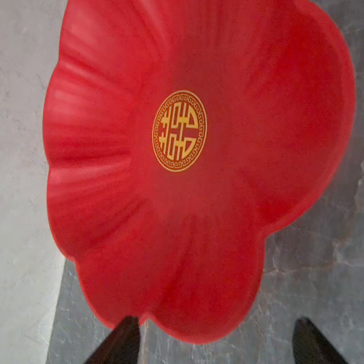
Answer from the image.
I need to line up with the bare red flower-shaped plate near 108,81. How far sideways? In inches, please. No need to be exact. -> 4 inches to the left
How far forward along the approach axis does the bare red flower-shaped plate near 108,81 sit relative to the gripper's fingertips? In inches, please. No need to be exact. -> 7 inches
